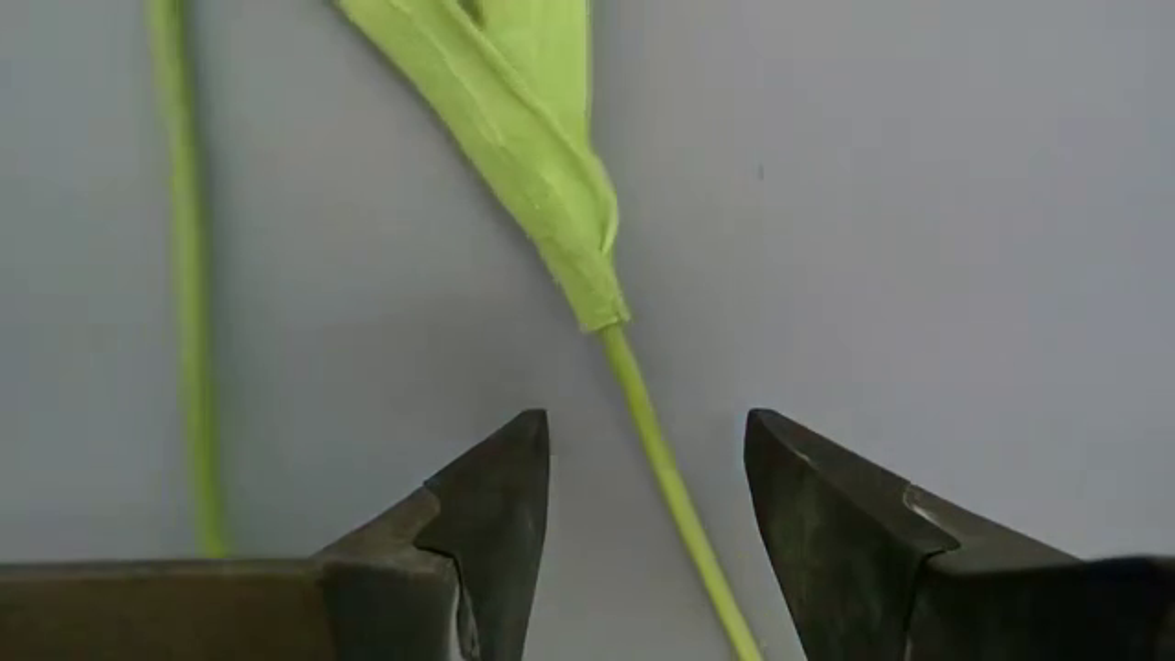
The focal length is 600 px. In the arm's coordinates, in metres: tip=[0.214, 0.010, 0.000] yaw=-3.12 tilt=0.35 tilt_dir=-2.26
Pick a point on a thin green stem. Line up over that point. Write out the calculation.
Thin green stem: pixel (658, 456)
Going straight down, the gripper lands at: (637, 431)
Error right in the picture ≈ 0.004 m
Error up in the picture ≈ -0.005 m
Picture right, in the arm's axes = (cos(yaw), sin(yaw)) = (cos(-3.12), sin(-3.12)) = (-1.000, -0.022)
Picture up, in the arm's axes = (-sin(yaw), cos(yaw)) = (0.022, -1.000)
Move = error right * picture right + error up * picture up = 0.004 * (-1.000, -0.022) + (-0.005) * (0.022, -1.000) = (-0.004, 0.005) m
Target = tip + move = (0.214, 0.010) + (-0.004, 0.005) = (0.210, 0.015) m
Length of the move = sqrt((-0.004)^2 + 0.005^2) = 0.006 m
Lined up to begin with (within 0.02 m)? 0.006 < 0.02, so yes
